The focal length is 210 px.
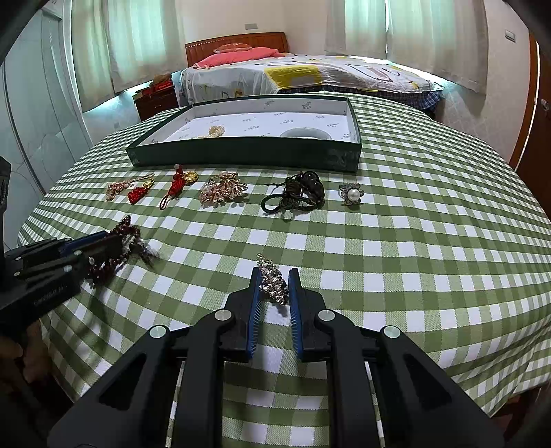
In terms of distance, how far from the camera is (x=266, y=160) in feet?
0.75

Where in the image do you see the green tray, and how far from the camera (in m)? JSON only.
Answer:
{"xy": [241, 153], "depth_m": 0.227}

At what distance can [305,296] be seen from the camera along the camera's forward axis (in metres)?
0.09

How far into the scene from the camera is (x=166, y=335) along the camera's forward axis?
0.207ft

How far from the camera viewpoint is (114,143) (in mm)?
430

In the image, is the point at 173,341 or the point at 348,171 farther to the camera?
the point at 348,171

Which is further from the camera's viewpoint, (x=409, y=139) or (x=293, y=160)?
(x=409, y=139)

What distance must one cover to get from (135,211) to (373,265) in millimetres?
240

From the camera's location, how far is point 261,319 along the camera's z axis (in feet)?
0.38

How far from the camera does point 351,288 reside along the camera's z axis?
0.415 feet

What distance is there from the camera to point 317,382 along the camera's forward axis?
0.09m

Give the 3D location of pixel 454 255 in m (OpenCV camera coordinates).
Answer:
(0.150, 0.028, 0.130)

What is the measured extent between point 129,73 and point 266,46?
1754 millimetres

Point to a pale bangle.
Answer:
(305, 133)

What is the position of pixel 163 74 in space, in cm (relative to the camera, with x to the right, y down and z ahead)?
(-126.8, -165.7, 170.8)

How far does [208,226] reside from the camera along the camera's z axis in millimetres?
175

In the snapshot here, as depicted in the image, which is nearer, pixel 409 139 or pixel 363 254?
pixel 363 254

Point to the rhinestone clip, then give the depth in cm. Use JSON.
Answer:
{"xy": [273, 278], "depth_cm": 12.8}

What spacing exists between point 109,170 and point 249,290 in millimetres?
382

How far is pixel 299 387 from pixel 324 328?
5.0cm
